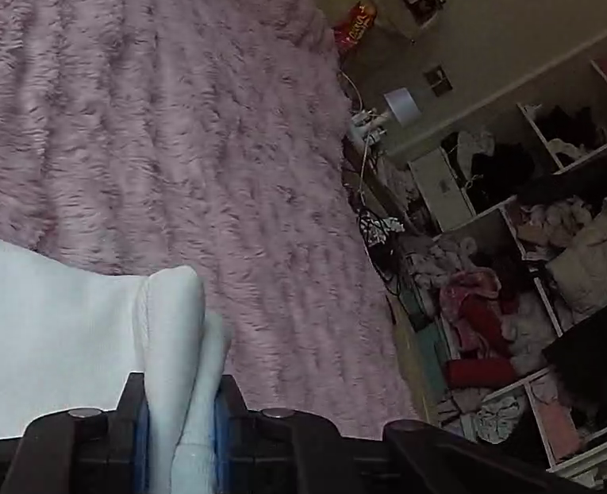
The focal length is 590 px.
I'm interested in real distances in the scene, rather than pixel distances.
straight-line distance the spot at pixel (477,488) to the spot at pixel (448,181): 276 cm
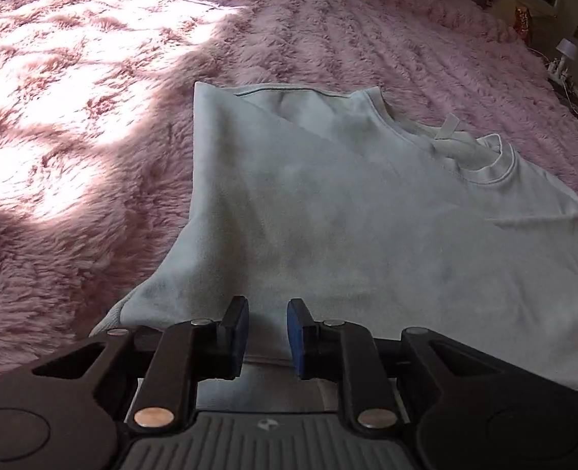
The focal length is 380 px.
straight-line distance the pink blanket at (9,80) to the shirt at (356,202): 28 cm
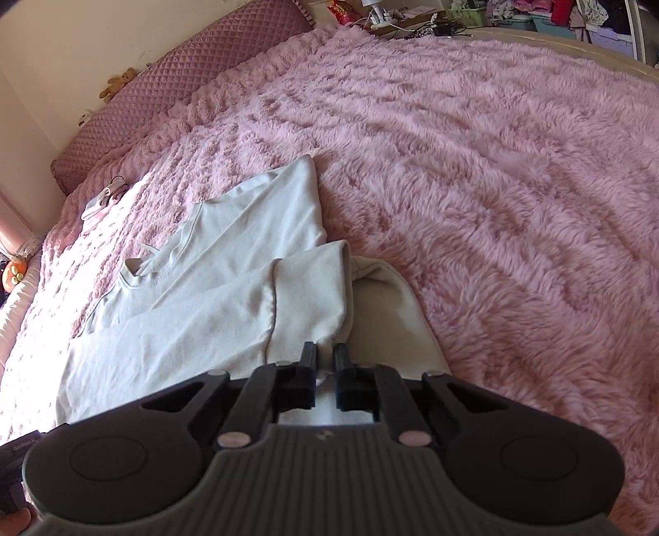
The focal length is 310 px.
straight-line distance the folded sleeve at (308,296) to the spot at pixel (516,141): 24 cm
